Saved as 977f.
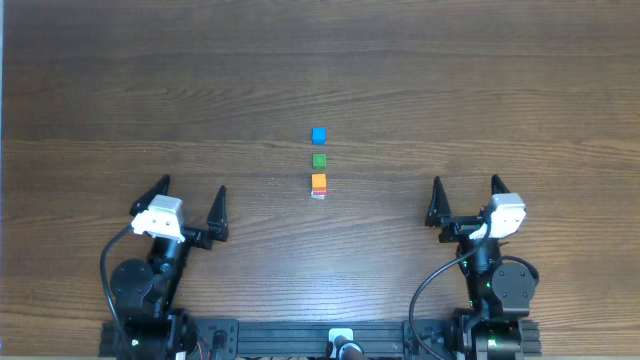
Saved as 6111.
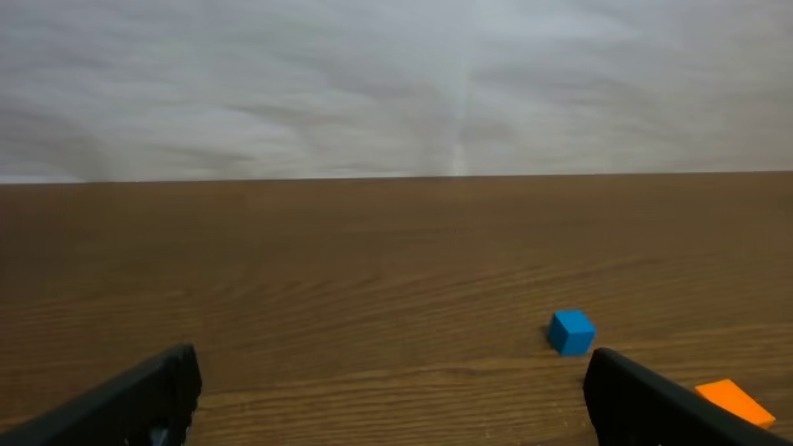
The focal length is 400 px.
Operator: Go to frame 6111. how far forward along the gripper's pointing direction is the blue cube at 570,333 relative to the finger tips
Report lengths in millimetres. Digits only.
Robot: 195
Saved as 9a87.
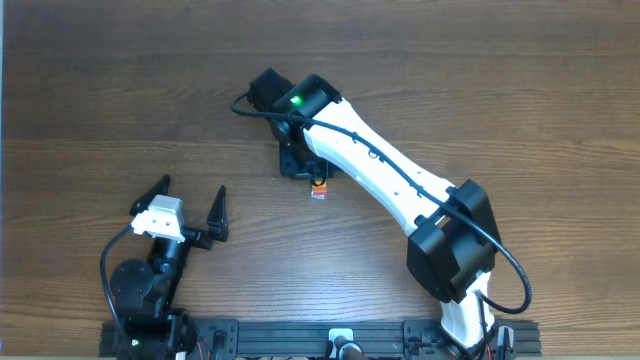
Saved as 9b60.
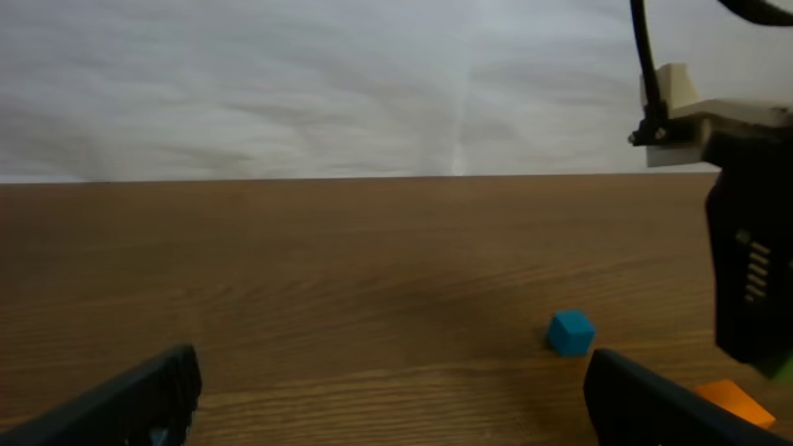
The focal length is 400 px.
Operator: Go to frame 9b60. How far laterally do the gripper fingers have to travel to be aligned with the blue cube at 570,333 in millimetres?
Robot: right 139
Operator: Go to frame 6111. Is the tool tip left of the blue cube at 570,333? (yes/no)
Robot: Yes
